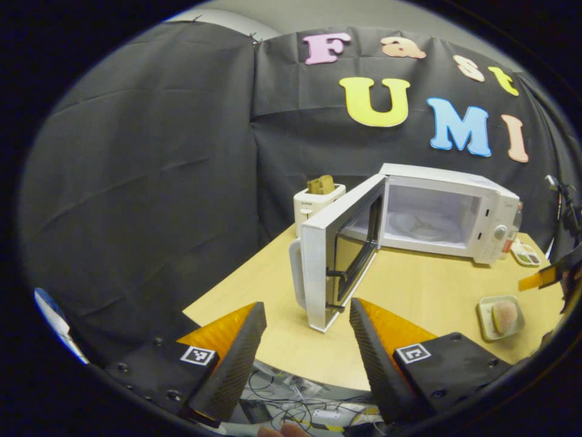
[request] What's the length of the vector from the white toaster at (317, 197) to the door at (317, 255)? Give it in cm. Return JSON.
[reply] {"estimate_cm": 42.9}
[request] Please report the distance between the lens and the white toaster at (317, 197). Give it in cm. Return JSON.
[reply] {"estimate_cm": 63.8}
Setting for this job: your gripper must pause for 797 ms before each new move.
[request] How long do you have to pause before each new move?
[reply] 797 ms
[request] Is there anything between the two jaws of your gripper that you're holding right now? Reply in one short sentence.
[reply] No, the gripper is open and isn't holding anything.
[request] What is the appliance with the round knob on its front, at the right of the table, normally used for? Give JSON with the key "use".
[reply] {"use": "heating food"}
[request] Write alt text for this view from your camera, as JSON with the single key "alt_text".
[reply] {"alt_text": "Fisheye view past two gripper jaws of a wooden-topped table with kitchen appliances, in front of a black curtain with colourful letters."}
